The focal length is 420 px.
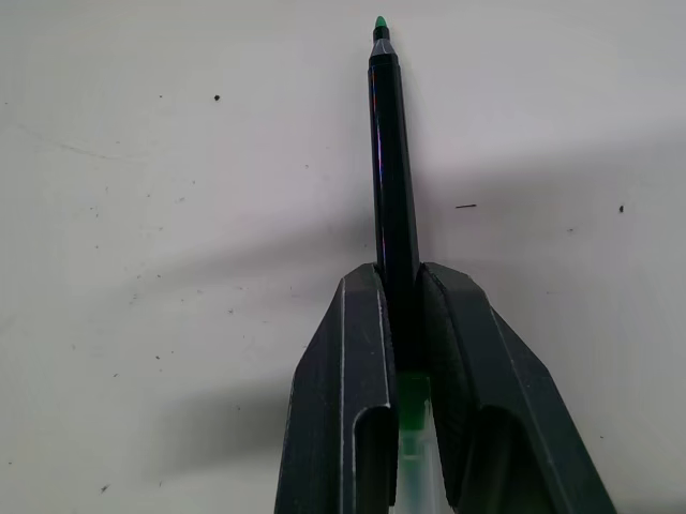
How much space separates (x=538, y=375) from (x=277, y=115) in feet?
0.314

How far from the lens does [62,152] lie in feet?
0.396

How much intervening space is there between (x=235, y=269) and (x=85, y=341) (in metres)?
0.041

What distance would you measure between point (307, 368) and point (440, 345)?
24mm

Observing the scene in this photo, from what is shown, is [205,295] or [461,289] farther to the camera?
[205,295]

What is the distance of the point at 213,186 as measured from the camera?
117 mm

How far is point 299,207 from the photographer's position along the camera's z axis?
11.4 cm

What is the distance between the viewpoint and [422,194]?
109 millimetres

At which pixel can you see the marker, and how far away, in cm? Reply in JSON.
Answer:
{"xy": [392, 160], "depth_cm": 9.7}

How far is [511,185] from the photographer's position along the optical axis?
0.107 metres

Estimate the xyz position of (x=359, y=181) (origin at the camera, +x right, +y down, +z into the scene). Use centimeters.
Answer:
(0.6, -2.0, 11.4)

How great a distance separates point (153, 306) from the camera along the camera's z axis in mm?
107

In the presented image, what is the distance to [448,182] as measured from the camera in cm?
10.9

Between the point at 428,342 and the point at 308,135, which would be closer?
the point at 428,342

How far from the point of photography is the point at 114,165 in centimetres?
12.0

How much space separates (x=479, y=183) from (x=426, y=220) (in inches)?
0.65

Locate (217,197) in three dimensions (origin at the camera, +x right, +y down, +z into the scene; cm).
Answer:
(-3.3, -1.6, 11.6)
